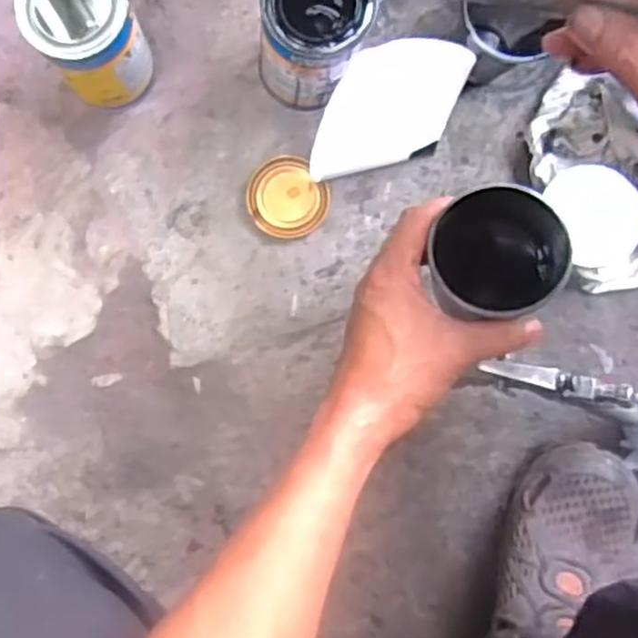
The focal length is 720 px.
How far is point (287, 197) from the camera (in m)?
0.574
